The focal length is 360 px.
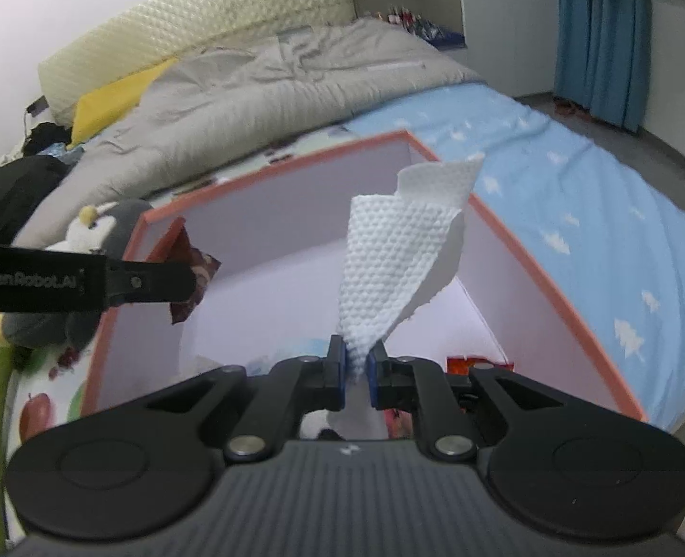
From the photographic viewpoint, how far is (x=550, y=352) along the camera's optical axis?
0.188 m

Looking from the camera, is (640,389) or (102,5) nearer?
(640,389)

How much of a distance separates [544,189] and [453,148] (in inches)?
6.68

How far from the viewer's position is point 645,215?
339 mm

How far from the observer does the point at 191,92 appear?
34.58 inches

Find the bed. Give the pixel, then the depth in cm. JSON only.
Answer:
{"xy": [585, 193], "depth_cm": 39.1}

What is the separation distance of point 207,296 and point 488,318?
30.9 centimetres

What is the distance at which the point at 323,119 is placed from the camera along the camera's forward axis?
2.109 ft

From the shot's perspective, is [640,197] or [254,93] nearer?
[640,197]

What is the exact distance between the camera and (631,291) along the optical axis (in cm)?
27.4

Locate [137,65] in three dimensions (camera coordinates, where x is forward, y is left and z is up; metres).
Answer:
(1.399, 1.104, 1.111)

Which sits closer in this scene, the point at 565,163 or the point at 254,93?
the point at 565,163

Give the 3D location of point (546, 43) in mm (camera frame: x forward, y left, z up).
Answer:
(1491, -1208, 1374)

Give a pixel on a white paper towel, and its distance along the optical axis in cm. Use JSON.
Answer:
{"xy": [403, 259], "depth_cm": 14.3}

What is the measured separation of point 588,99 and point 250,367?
2.262 m

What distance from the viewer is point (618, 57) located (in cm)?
116.5

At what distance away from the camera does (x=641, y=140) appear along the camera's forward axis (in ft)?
4.551

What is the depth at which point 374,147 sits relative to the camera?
34.8cm

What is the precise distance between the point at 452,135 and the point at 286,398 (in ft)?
1.906
